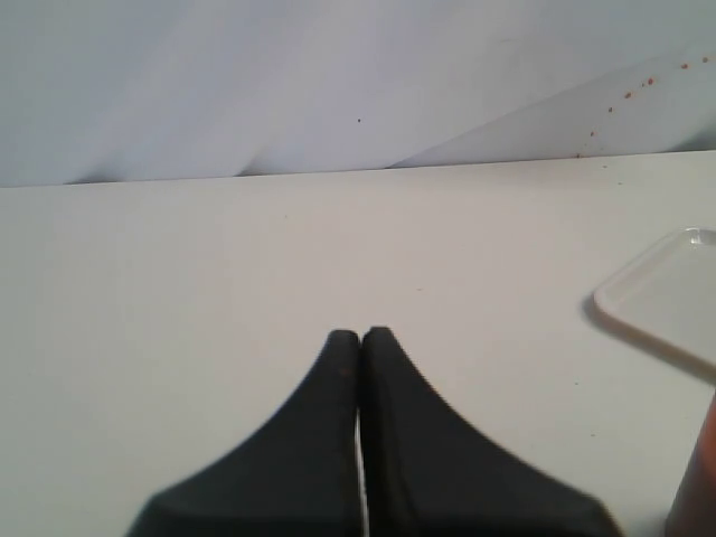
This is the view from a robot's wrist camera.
What depth does the camera see the spot at (x=229, y=293) at? [cm]
48.5cm
How far into the scene is the spot at (x=710, y=304), counting from the camera? [cm]
43.9cm
Compute the norm of the vector from the spot at (x=710, y=304) to the spot at (x=280, y=251). [cm]
37.3cm
How far is the spot at (x=317, y=416) away from the spot at (x=705, y=171)? [cm]
70.8cm
